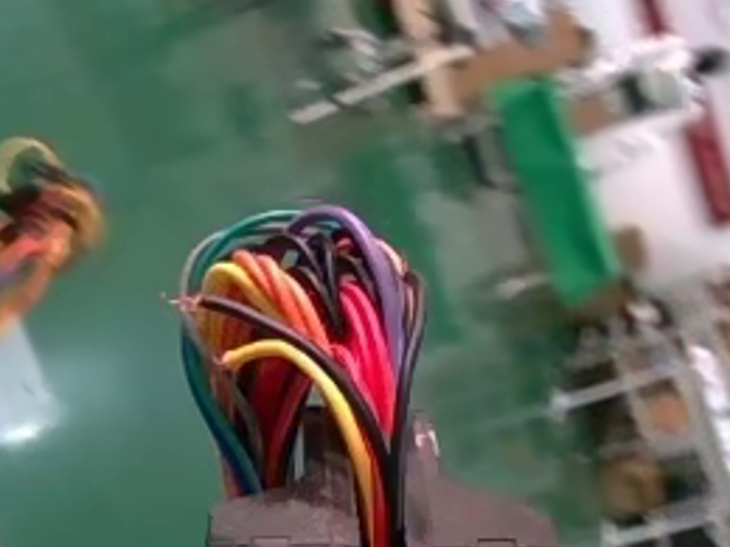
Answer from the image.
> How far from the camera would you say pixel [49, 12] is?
Maybe 9.7 feet.
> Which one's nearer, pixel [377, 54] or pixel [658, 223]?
Pixel [377, 54] sits closer.
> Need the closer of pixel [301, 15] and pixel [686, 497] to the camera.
Pixel [301, 15] is nearer the lens.
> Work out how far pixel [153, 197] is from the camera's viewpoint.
10.4 feet or so.
